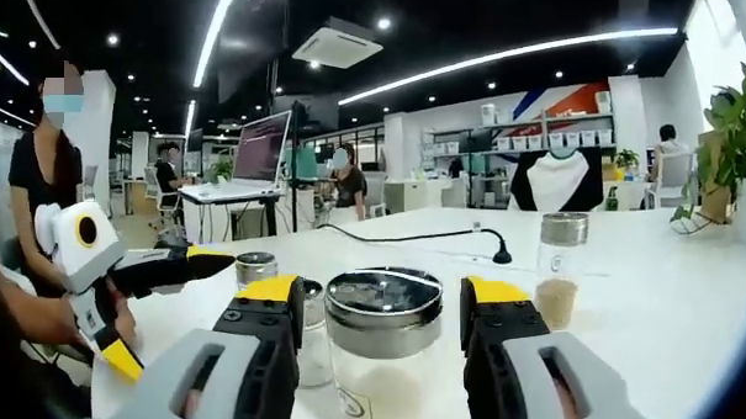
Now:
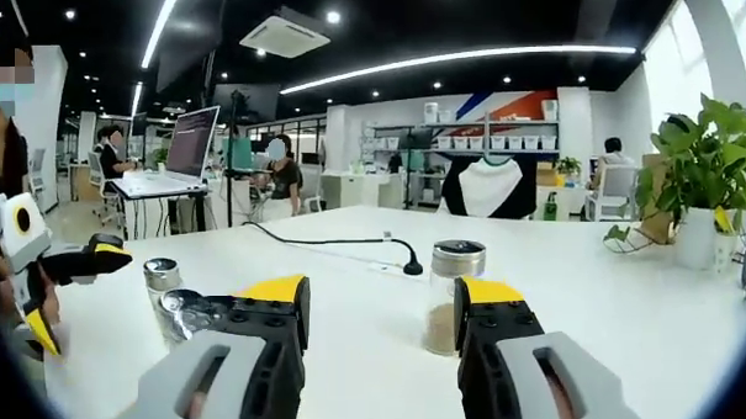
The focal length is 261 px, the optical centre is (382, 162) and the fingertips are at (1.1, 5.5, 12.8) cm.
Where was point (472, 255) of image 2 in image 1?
[578, 221]
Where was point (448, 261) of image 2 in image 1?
[560, 227]
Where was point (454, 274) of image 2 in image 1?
[564, 242]
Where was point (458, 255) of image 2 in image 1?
[567, 221]
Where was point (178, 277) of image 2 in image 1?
[275, 271]
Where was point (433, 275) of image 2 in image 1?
[544, 247]
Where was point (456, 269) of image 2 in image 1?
[566, 236]
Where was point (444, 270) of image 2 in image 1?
[557, 237]
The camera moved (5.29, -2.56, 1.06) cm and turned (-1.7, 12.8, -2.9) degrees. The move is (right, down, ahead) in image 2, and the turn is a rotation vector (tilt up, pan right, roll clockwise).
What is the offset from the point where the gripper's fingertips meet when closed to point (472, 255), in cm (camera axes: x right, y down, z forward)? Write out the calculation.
Same point in image 1: (578, 221)
Lens distortion: too large to triangulate
Depth ≈ 21.4 cm
Right of the camera ≈ 8.0 cm
Down from the camera ≈ 8.3 cm
From the fingertips = (right, down, depth) − fingertips = (8.0, 8.3, 21.4) − (1.1, 5.5, 12.8) = (6.9, 2.8, 8.6) cm
Is that point where the fingertips would close? no
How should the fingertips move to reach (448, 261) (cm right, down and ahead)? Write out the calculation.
Same point in image 1: (560, 227)
Lens distortion: too large to triangulate
Depth ≈ 22.0 cm
Right of the camera ≈ 6.0 cm
Down from the camera ≈ 9.1 cm
From the fingertips = (right, down, depth) − fingertips = (6.0, 9.1, 22.0) − (1.1, 5.5, 12.8) = (4.9, 3.6, 9.2) cm
Is that point where the fingertips would close? no
